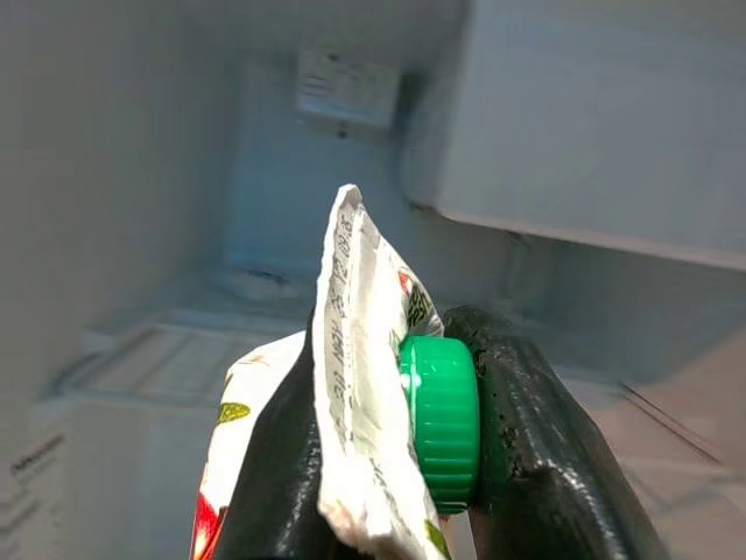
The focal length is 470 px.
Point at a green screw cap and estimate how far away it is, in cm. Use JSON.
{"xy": [442, 421], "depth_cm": 6.8}
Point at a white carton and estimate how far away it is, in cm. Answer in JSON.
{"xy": [356, 349], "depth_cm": 6.9}
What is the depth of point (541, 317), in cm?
46.0
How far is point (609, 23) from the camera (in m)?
0.19
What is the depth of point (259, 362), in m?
0.10
